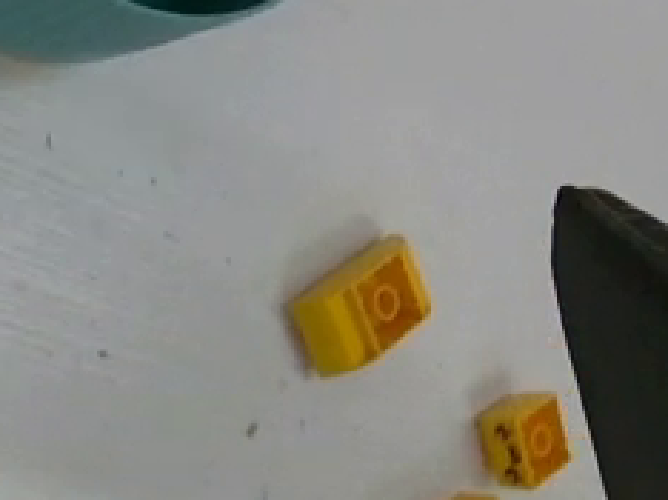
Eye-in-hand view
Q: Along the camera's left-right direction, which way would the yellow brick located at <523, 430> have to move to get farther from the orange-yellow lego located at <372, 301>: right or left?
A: right
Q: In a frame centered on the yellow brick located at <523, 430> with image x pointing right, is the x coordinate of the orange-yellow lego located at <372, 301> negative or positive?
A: negative
